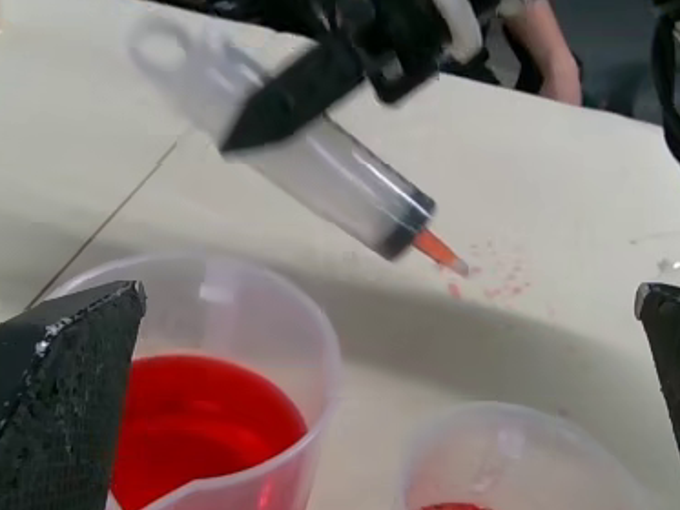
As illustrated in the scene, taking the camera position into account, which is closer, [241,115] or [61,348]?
[61,348]

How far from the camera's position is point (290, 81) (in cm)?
27.2

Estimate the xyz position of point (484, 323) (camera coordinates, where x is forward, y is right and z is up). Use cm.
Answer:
(39.9, 7.9, -3.8)

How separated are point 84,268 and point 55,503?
0.32 m

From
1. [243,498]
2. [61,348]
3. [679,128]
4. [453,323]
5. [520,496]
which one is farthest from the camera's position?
[453,323]

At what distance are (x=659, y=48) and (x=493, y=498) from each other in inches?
8.60

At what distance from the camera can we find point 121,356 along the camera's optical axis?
0.09 meters

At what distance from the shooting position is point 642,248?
499 millimetres

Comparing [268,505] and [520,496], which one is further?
[520,496]

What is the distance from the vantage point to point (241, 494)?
18.9 centimetres

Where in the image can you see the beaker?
(197, 452)

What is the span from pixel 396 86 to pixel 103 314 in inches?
8.82

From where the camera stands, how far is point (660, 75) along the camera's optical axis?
1.100 feet

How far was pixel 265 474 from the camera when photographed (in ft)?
0.62

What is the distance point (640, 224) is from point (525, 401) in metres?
0.23

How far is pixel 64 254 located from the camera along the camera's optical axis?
381mm

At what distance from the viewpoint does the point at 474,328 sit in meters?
0.39

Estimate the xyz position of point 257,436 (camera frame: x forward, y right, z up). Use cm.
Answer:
(25.6, -2.9, -6.5)
